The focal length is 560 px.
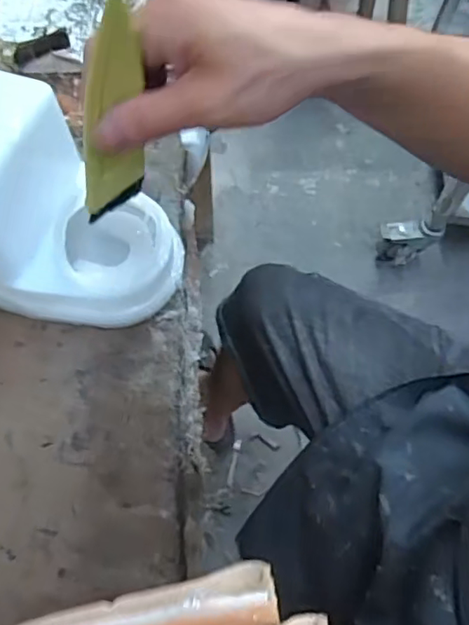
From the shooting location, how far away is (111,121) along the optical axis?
0.25m

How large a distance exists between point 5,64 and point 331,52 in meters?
0.31

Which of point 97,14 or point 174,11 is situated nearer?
point 174,11

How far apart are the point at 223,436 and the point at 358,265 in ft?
1.50

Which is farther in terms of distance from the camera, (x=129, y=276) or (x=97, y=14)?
(x=97, y=14)

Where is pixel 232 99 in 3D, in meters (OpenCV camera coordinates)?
(-0.001, -0.095, 0.238)

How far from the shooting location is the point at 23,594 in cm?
31.4

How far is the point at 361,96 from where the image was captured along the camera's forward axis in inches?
10.92

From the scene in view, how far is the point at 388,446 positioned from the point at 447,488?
0.170ft

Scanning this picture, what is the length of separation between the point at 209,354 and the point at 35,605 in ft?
2.44

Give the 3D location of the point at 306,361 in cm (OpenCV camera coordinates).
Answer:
(7.0, 4.4, 58.2)

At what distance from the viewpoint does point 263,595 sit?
16.6 centimetres

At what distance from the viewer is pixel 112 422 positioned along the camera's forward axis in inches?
13.74

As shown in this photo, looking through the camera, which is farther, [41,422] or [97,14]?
[97,14]

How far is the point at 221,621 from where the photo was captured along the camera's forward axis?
0.541 ft

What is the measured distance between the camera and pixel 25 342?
0.36 metres

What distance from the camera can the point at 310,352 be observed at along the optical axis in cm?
57.5

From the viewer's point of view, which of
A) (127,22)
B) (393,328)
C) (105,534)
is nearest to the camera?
(127,22)

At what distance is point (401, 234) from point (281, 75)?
35.23 inches

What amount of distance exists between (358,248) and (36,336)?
3.051ft

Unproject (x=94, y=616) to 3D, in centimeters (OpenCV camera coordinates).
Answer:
(-3.9, 8.1, 16.6)

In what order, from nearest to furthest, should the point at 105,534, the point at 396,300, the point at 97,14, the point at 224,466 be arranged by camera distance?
1. the point at 105,534
2. the point at 97,14
3. the point at 224,466
4. the point at 396,300

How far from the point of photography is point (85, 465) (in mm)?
340
